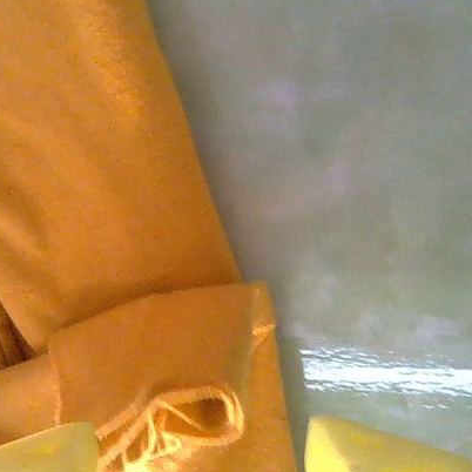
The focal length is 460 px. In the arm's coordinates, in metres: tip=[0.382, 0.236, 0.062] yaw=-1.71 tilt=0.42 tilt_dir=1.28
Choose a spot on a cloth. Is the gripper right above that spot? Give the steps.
Cloth: pixel (28, 272)
Where the gripper would land: (228, 397)
Error right in the picture ≈ -0.074 m
Error up in the picture ≈ 0.013 m
Picture right, in the arm's axes = (cos(yaw), sin(yaw)) = (cos(-1.71), sin(-1.71)) = (-0.139, -0.990)
Picture up, in the arm's axes = (-sin(yaw), cos(yaw)) = (0.990, -0.139)
Move = error right * picture right + error up * picture up = -0.074 * (-0.139, -0.990) + 0.013 * (0.990, -0.139) = (0.023, 0.071) m
Target = tip + move = (0.382, 0.236) + (0.023, 0.071) = (0.405, 0.307) m
Distance to move = sqrt(0.023^2 + 0.071^2) = 0.075 m
Lined up (within 0.02 m)? 0.075 >= 0.02, so no
